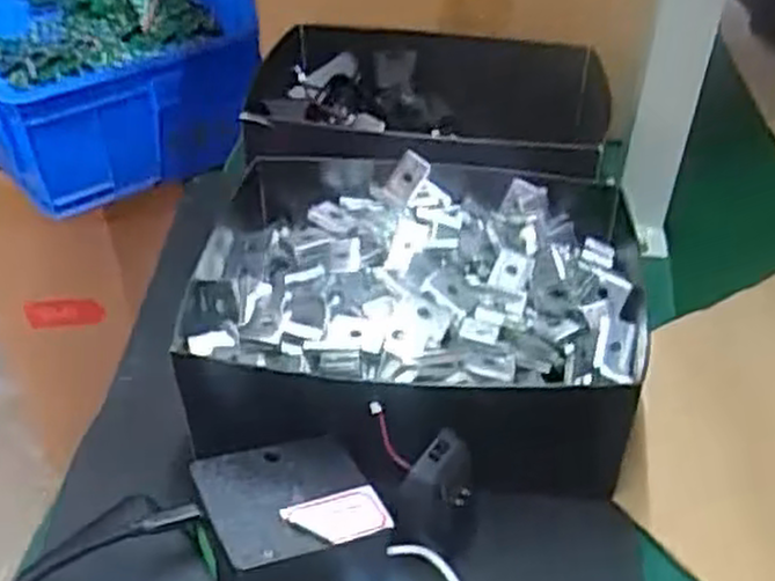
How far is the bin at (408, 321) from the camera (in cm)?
50.8
